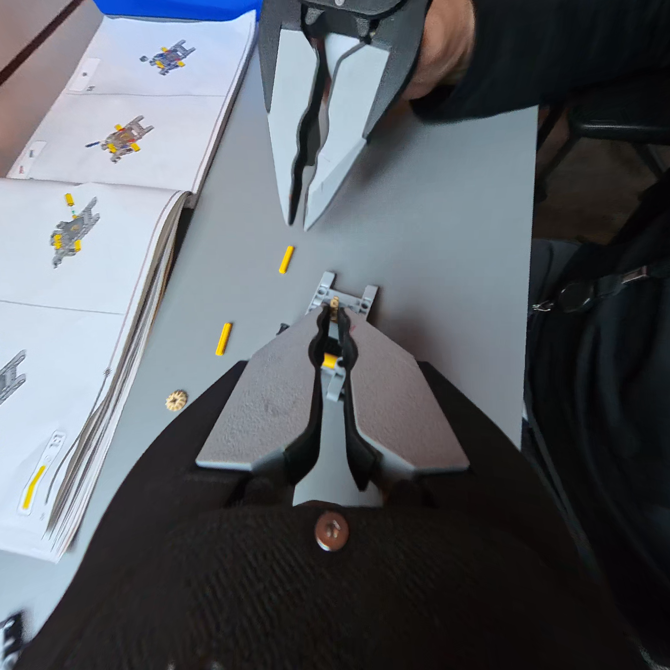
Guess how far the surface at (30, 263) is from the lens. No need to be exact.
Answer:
Depth: 23 cm.
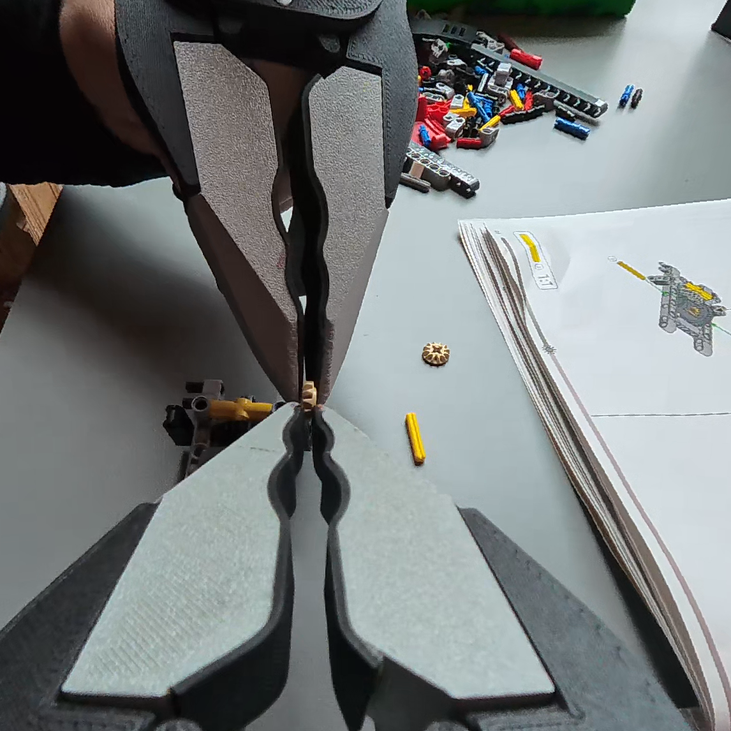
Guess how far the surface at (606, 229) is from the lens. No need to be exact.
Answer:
Depth: 33 cm.
